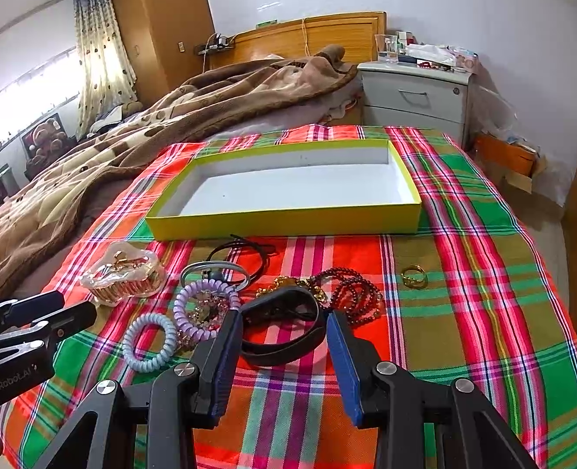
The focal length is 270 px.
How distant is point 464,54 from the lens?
743 millimetres

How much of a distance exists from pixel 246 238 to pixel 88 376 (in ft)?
0.66

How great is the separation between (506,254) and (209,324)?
269 mm

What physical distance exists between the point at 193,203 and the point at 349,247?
0.21 m

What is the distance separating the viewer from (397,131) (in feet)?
1.41

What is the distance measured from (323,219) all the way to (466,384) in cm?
18.6

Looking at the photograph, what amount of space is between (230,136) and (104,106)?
2.27 metres

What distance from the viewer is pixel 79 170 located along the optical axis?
756mm

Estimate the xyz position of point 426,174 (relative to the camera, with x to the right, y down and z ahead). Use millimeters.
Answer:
(177, -80, 308)

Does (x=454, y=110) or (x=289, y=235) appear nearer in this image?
(x=289, y=235)

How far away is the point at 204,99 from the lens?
1045 millimetres

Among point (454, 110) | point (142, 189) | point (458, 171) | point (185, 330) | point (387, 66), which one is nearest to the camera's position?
point (185, 330)

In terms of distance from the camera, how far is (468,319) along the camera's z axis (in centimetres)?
15.8

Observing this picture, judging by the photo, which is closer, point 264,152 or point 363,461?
point 363,461

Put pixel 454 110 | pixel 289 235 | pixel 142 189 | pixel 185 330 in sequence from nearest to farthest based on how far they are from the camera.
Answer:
1. pixel 185 330
2. pixel 289 235
3. pixel 142 189
4. pixel 454 110

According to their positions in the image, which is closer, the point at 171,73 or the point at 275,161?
the point at 275,161

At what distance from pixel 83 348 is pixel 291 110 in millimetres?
750

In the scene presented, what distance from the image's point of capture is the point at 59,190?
62.3 cm

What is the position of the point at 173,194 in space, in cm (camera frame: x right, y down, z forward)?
(-14.8, -5.3, 32.2)

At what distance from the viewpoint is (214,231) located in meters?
0.26

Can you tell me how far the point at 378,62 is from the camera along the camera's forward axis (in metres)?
0.82

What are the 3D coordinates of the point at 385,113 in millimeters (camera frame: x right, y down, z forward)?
(360, -450, 880)

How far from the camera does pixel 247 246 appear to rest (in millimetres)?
248
